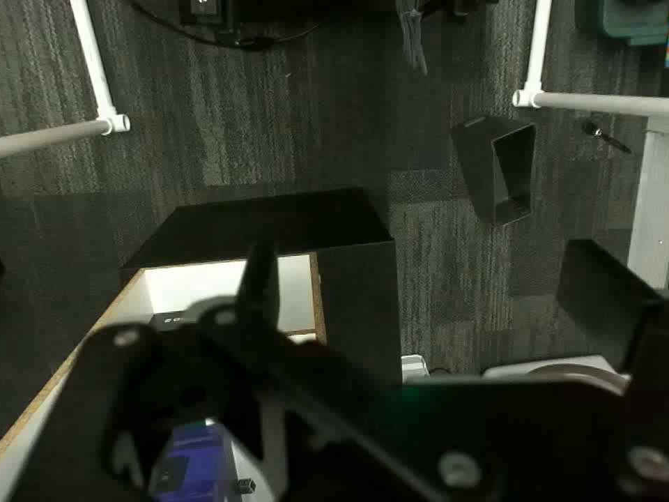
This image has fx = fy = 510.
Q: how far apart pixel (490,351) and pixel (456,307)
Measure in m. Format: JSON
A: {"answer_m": 0.2}
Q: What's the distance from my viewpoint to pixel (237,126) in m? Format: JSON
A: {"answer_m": 1.5}
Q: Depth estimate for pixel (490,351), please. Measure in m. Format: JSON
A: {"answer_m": 1.8}
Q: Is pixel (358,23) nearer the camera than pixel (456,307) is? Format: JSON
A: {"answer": true}
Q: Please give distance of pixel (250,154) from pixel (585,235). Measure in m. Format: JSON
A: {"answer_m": 1.1}
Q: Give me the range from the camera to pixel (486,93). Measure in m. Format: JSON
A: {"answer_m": 1.5}
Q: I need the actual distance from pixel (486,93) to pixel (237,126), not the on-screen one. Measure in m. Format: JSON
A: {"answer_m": 0.7}
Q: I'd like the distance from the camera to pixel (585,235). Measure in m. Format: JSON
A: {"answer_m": 1.7}
